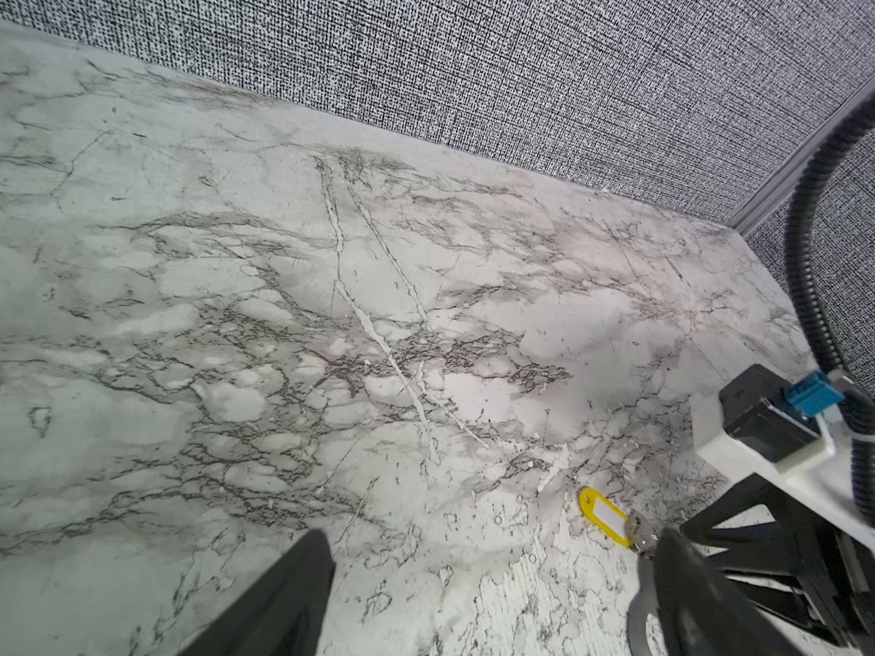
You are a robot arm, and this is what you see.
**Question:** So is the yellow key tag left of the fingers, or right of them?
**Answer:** right

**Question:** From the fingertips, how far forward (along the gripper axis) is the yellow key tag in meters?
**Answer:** roughly 0.140 meters

